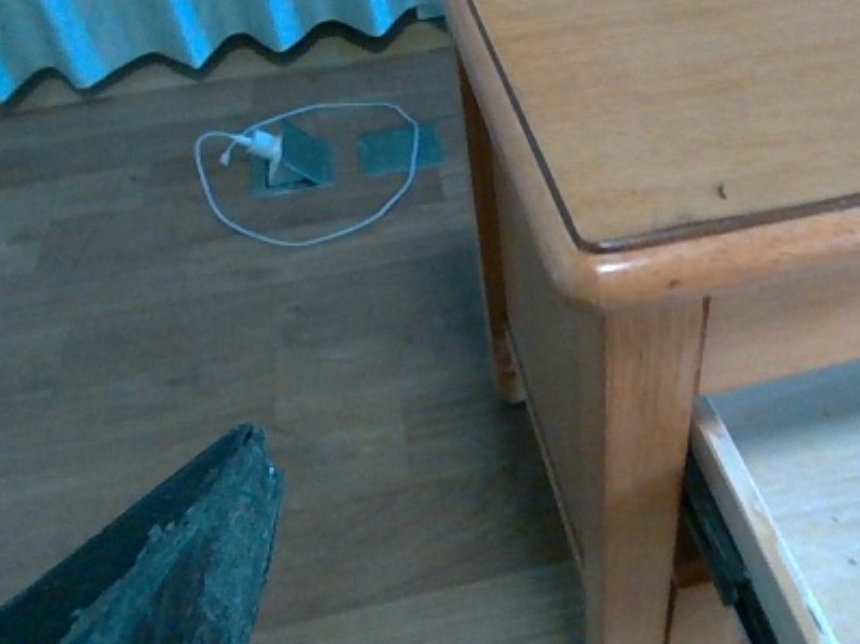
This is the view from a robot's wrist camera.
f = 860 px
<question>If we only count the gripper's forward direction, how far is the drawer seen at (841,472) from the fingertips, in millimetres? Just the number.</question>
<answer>259</answer>
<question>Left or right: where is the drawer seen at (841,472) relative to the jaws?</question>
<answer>right</answer>
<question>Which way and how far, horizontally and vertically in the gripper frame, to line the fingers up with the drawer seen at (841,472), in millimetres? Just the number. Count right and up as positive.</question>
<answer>[149, -234]</answer>
